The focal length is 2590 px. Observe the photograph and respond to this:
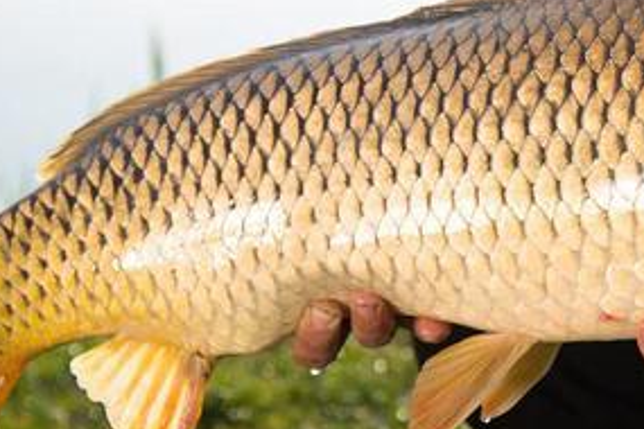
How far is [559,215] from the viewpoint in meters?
1.88

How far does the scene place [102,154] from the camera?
2.08 metres

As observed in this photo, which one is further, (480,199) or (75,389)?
(75,389)

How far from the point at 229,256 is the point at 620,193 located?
0.33 metres

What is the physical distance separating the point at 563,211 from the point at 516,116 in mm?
81

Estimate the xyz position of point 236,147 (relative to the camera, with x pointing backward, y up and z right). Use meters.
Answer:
(-2.01, 0.05, -0.07)

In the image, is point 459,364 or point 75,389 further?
point 75,389

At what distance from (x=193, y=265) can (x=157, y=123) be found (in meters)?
0.12

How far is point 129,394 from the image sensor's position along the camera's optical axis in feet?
6.98

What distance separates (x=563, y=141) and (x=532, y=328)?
0.49 feet

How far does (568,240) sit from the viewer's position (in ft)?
6.16

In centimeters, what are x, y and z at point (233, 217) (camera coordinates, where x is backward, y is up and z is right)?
(-201, 0, -7)

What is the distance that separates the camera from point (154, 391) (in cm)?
211

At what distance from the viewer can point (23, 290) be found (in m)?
2.09

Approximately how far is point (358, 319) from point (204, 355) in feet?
0.43

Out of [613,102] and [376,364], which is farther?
[376,364]

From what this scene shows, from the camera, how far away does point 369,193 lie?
1.95 m

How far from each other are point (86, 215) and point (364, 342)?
0.24 m

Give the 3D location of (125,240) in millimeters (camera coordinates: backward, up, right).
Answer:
(-2054, -20, -155)

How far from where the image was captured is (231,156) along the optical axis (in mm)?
2014

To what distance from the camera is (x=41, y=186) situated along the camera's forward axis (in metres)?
2.11
